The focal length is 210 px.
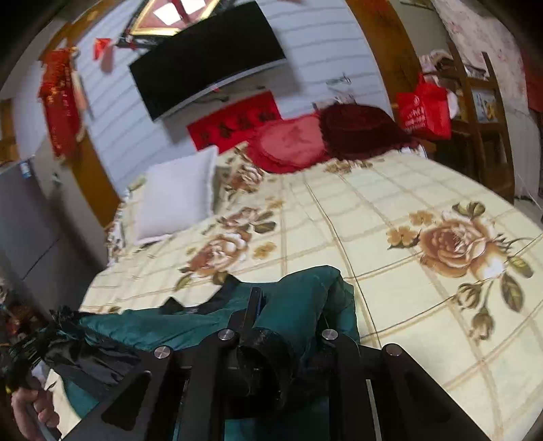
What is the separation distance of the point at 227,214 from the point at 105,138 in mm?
1039

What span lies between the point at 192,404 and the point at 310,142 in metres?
1.008

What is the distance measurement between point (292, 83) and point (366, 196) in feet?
2.623

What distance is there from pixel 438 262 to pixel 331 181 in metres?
0.412

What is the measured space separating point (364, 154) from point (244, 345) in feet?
2.892

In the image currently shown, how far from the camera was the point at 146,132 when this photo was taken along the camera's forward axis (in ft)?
2.914

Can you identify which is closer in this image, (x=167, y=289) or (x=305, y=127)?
(x=167, y=289)

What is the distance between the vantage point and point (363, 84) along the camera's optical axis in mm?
816

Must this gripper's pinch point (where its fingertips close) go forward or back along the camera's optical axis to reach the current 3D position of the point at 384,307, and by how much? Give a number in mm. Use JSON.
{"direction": "forward", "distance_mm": 93}

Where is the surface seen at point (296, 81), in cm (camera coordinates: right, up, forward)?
(12.5, 81.1, 82.4)

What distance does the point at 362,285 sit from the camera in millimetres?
263

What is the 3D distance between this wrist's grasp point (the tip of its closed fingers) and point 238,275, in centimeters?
26.9

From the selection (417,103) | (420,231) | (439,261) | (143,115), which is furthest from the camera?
(143,115)

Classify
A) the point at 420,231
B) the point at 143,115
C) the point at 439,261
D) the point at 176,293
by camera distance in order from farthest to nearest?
the point at 143,115, the point at 176,293, the point at 420,231, the point at 439,261

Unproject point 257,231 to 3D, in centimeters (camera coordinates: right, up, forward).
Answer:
(-3.5, 2.5, 49.9)

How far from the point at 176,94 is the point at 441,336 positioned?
115.6 centimetres

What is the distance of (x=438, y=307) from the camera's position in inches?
7.25

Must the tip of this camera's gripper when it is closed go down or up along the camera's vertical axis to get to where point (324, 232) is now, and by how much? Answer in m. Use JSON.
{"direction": "up", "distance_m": 0.056}

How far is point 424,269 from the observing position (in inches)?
9.24

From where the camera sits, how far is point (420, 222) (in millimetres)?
307

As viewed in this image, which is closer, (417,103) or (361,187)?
(361,187)

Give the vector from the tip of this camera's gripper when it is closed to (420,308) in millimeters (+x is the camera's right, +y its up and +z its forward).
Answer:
(176, -43, 67)

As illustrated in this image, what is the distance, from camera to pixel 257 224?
20.83 inches

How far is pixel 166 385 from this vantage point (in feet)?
0.177

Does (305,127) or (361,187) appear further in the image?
(305,127)

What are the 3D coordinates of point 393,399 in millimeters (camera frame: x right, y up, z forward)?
(39, -51, 45)

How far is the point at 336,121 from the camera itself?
2.872ft
